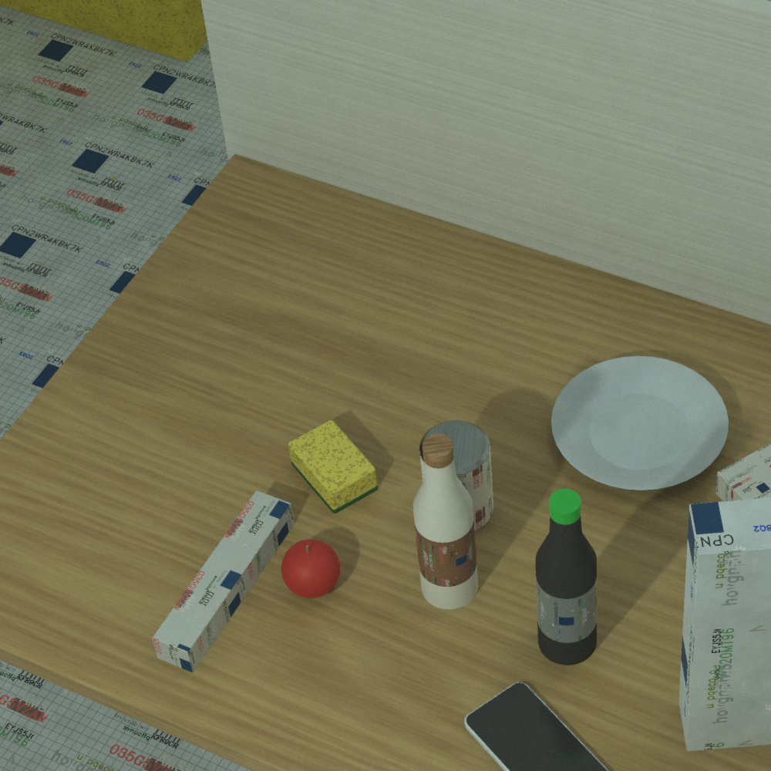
Prompt: Tell me how far into the scene the plate at x=640, y=422 sits, measured from the camera.
A: 4.60 meters B: 2.37 meters C: 8.90 meters D: 17.22 meters
Response: B

Prompt: Tell me how far into the scene the box at x=223, y=581 sits, measured from the camera.
A: 1.50 meters B: 1.01 meters C: 3.31 meters D: 2.23 meters
Response: D

Prompt: Tell me how far into the scene the surface at x=639, y=178 sits, measured from the camera.
A: 1.11 meters B: 2.40 meters
Response: B

Prompt: Tell me how far into the scene the sponge at x=333, y=466 sits, measured from the camera.
A: 5.02 meters B: 10.87 meters C: 2.32 meters D: 23.51 meters
Response: C

Prompt: Tell me how far into the scene the bottle at x=566, y=584 sits, measured from the camera.
A: 2.07 meters B: 0.71 meters C: 1.21 meters
Response: A

Prompt: Tell me how far into the scene the surface at x=41, y=707 sits, measured from the camera.
A: 3.06 meters B: 1.42 meters
Response: A

Prompt: Please report the distance between the lens and the surface at x=381, y=657.
A: 9.59 meters B: 2.20 meters C: 20.04 meters D: 4.59 meters
Response: B

